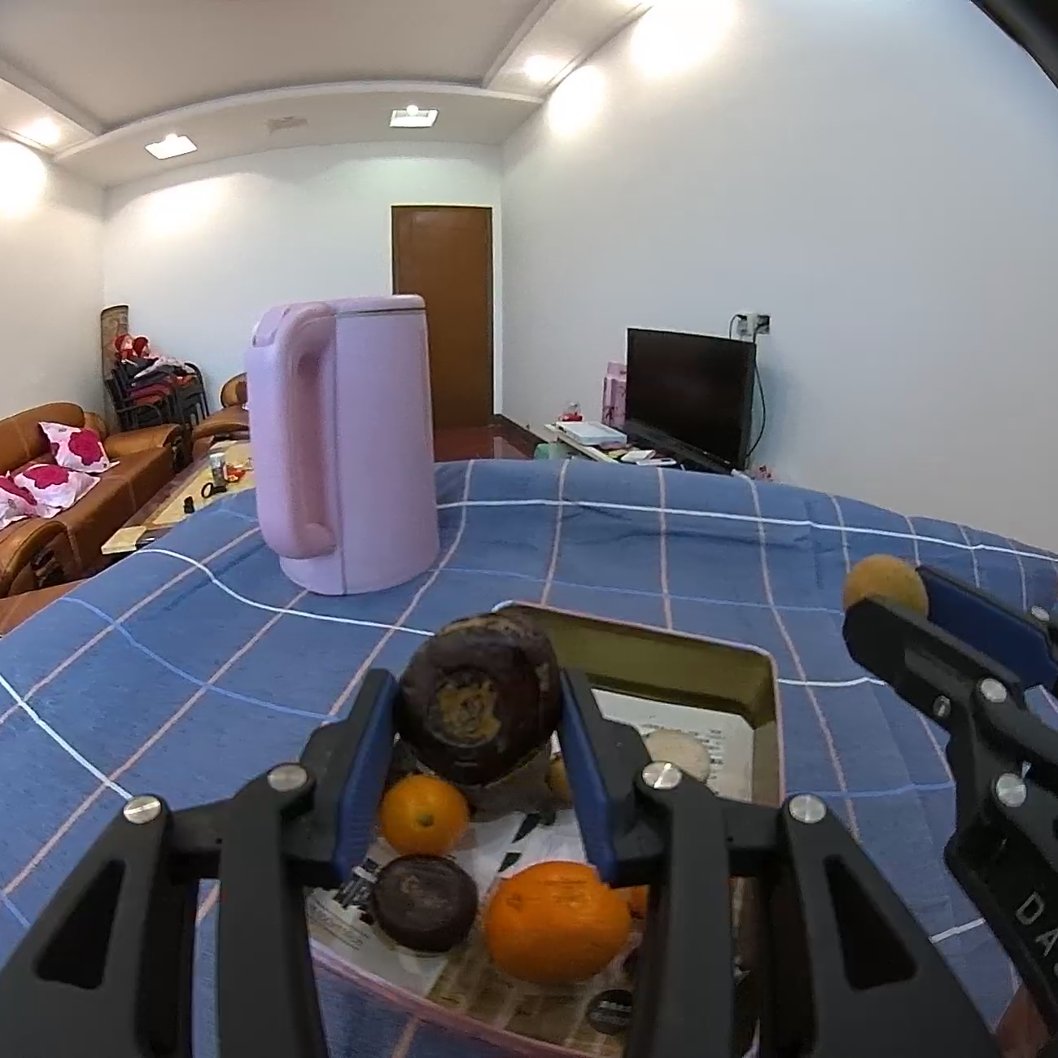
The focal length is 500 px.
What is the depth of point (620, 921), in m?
0.119
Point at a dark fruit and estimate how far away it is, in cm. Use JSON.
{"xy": [481, 684], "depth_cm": 10.6}
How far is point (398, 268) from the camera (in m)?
3.653
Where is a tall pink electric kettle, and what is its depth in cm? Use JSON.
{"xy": [341, 439], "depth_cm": 31.7}
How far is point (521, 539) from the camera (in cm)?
42.7
